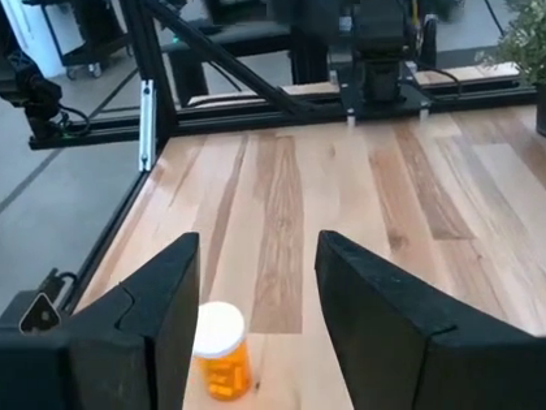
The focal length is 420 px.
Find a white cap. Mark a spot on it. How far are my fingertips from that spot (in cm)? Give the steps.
Where the fingertips would meet: pixel (259, 249), depth ~ 10.9 cm
White cap: pixel (221, 324), depth ~ 30.3 cm
Ahead = object depth - fingertip depth = 30.3 - 10.9 = 19.4 cm
Right of the fingertips ~ -0.8 cm
Down from the fingertips ~ 8.7 cm
Distance = sqrt(ahead**2 + right**2 + down**2) = sqrt(19.4**2 + (-0.8)**2 + 8.7**2) = 21.3 cm
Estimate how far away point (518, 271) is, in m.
0.374
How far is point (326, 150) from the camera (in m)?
0.613
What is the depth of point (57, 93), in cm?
77.2
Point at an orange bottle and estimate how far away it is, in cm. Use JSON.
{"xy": [221, 353], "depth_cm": 29.0}
